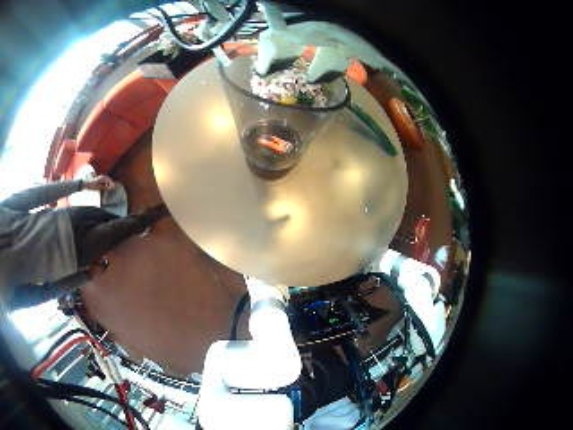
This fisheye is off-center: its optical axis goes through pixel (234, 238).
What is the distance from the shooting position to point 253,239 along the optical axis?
340 mm

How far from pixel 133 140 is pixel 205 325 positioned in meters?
2.311

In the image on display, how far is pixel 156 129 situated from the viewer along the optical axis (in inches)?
12.47

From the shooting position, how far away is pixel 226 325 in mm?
1371

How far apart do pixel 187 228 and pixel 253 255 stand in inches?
7.74

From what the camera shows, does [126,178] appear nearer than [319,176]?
No

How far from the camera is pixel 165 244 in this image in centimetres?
130.4

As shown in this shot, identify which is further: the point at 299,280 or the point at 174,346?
the point at 174,346

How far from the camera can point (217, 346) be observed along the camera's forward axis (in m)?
0.208

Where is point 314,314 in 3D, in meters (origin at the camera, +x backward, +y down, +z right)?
(-0.412, 0.286, 0.308)

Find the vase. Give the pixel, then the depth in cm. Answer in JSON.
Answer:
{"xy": [273, 126], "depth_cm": 9.7}

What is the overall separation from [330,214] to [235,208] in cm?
24.6

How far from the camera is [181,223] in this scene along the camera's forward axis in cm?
36.3

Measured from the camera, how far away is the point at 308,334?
32.5cm

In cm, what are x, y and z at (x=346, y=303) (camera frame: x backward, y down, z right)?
(-29.5, 19.4, 34.0)

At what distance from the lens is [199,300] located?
1.359 meters

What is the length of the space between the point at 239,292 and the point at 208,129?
4.209 ft

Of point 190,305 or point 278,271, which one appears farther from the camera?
point 190,305
